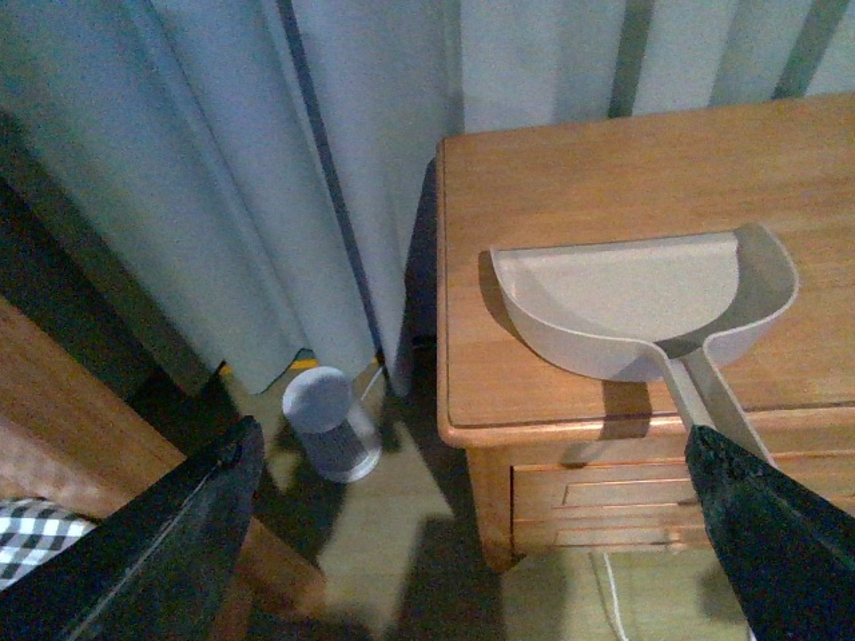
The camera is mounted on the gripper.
forward gap from fingertips along the tool axis to the black-and-white checked bedsheet @ 36,528 (millimeters)	189
the black-and-white checked bedsheet @ 36,528 horizontal side vs hand	left
